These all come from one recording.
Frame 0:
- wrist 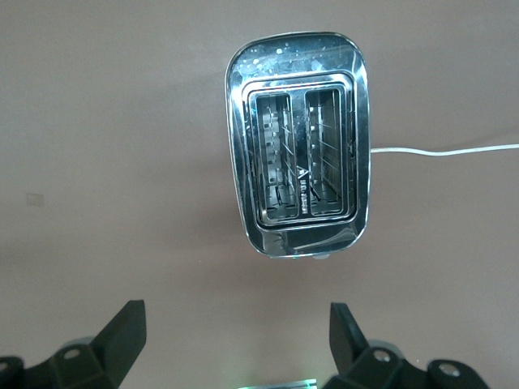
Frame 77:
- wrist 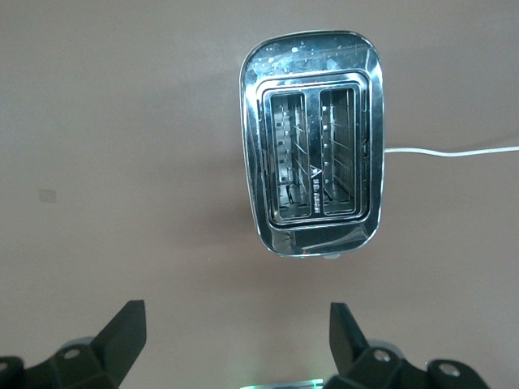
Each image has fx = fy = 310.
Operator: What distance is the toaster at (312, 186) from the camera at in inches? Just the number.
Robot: 14.0
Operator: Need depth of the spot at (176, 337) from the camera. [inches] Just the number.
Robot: 24.8
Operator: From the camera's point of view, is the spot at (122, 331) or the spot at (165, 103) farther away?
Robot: spot at (165, 103)
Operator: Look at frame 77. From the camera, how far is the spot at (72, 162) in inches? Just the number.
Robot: 20.8
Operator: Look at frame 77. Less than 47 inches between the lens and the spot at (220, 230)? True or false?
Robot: True.
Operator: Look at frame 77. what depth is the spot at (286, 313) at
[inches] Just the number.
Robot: 24.2
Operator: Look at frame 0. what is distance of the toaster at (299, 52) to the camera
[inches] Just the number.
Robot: 12.4
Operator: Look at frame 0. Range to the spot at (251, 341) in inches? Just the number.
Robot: 24.8
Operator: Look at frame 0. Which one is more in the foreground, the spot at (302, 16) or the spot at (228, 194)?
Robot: spot at (302, 16)
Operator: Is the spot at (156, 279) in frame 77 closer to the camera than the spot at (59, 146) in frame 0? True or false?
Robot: False.
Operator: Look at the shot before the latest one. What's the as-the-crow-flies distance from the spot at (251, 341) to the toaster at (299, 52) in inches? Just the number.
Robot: 21.4
